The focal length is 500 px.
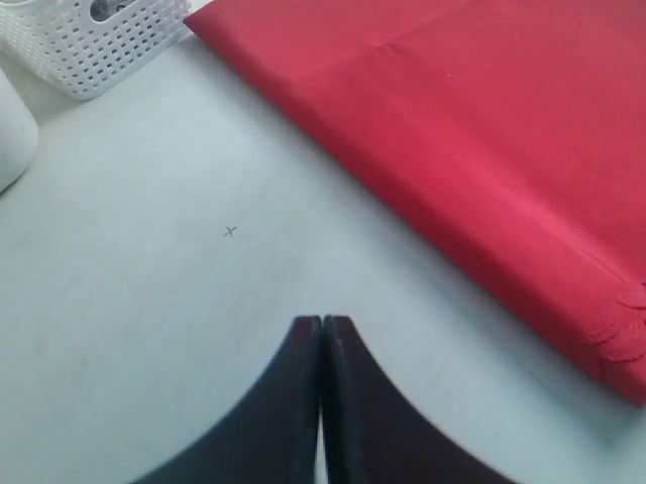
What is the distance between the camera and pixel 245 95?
382mm

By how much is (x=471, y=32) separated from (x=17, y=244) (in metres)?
0.360

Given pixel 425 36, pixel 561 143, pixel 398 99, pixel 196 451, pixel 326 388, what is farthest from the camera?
pixel 425 36

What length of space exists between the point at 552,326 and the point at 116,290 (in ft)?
0.792

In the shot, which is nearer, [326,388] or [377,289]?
[326,388]

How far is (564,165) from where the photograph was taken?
31.4 cm

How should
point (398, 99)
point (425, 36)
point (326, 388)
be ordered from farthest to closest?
1. point (425, 36)
2. point (398, 99)
3. point (326, 388)

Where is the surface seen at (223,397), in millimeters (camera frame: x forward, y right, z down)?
(254, -50, 91)

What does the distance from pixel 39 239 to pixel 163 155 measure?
95 millimetres

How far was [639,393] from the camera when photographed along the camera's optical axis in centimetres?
23.2

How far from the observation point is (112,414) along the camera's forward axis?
0.253m

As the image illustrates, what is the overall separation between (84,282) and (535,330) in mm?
256

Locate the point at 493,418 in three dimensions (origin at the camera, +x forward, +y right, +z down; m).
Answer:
(0.240, 0.082, 0.095)

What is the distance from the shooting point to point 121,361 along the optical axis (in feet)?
0.882

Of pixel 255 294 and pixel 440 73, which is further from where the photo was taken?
pixel 440 73

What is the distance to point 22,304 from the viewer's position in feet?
0.962

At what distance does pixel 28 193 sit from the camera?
342 mm

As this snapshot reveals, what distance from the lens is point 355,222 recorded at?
0.309m

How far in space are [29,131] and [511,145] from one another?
1.078ft

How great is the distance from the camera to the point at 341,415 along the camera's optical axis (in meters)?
0.076

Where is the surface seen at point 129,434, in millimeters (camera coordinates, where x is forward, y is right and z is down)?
(247, -94, 106)

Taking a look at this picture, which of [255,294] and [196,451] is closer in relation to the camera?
[196,451]

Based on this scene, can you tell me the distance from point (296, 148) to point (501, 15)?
0.684ft
